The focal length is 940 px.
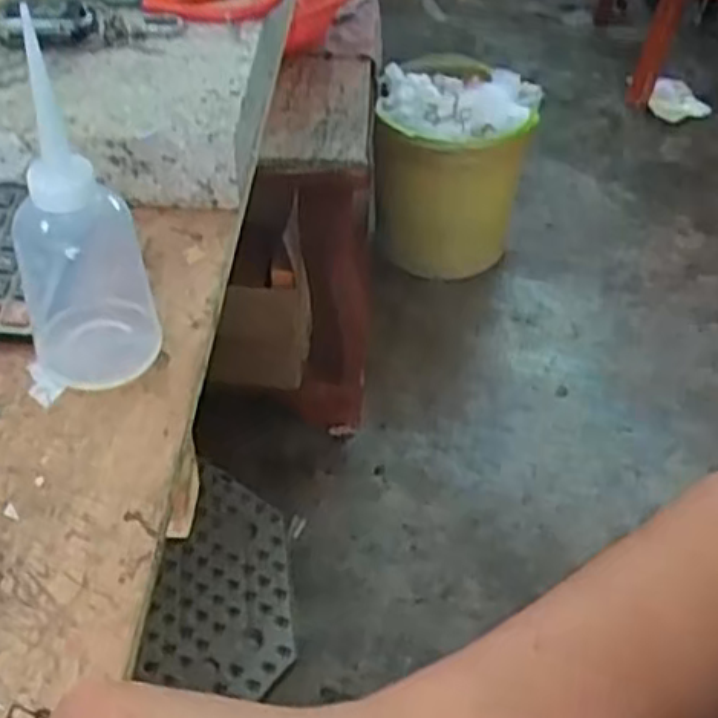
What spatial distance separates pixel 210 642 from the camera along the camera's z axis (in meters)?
1.16

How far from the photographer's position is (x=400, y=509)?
1.30 meters

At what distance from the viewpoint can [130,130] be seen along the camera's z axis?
0.58m

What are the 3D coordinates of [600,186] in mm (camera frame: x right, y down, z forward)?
(496, -355, 1915)

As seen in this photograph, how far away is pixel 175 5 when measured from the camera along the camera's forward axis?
0.71m

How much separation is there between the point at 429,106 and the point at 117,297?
1156 millimetres

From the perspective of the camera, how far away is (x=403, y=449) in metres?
1.39

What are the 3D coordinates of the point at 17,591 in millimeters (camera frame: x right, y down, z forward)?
(-147, 100, 408)

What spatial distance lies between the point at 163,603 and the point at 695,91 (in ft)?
5.80

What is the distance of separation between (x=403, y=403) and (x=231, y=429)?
0.28 meters

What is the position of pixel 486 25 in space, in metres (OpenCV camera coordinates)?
(0.326, -0.855, 2.384)

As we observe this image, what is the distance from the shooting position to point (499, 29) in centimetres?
237.8

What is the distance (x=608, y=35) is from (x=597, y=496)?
1.74 meters

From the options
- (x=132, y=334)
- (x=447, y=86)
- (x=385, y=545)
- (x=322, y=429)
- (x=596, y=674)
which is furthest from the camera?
(x=447, y=86)

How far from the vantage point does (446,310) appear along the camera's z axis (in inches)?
64.16

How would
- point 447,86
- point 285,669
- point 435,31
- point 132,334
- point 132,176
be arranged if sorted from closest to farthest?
point 132,334, point 132,176, point 285,669, point 447,86, point 435,31

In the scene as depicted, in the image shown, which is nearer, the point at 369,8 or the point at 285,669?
the point at 285,669

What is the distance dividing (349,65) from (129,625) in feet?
3.36

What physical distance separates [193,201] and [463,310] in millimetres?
1071

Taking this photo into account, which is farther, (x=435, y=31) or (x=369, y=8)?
(x=435, y=31)

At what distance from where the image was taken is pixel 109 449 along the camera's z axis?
0.46 meters

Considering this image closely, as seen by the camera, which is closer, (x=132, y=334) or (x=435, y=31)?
(x=132, y=334)

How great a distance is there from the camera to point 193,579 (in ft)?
3.98
